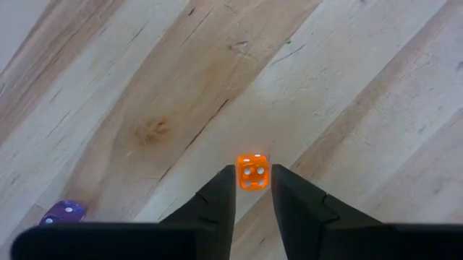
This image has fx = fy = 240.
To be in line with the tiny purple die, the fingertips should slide 9.6 cm to the left.
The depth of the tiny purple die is 11.9 cm.
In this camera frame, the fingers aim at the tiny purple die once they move down.
